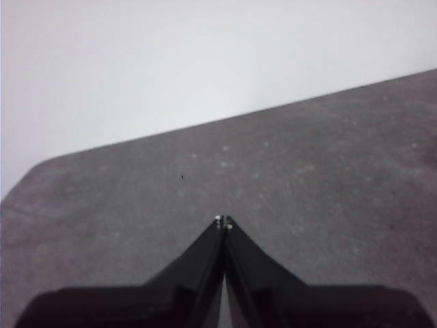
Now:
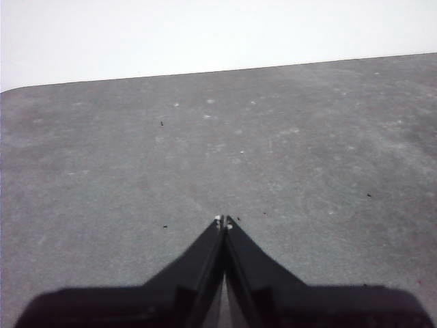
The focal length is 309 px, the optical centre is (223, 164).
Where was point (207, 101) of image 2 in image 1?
[222, 148]
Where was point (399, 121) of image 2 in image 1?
[414, 145]
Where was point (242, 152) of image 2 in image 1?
[261, 196]
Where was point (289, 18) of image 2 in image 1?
[290, 60]
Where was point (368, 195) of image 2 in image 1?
[390, 227]
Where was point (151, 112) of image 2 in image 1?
[171, 167]
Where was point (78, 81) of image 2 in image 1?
[103, 145]
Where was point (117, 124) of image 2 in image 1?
[141, 183]
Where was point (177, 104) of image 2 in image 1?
[194, 156]
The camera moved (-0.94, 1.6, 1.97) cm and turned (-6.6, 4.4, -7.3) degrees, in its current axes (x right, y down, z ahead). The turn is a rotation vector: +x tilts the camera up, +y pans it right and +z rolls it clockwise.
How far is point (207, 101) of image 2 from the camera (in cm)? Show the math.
In image 1: (222, 148)
Lens distortion: small
With the camera's turn undone = (222, 148) rotated by (6.6, -4.4, 7.3) degrees = (202, 110)
Parallax in y = 110 - 101 = 9 px, too small to triangulate
Depth by eye ≈ 59.9 cm
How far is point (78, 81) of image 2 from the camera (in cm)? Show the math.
In image 1: (103, 145)
Lens distortion: small
With the camera's turn undone = (103, 145) rotated by (6.6, -4.4, 7.3) degrees = (78, 90)
Parallax in y = 90 - 81 = 9 px, too small to triangulate
Depth by eye ≈ 72.1 cm
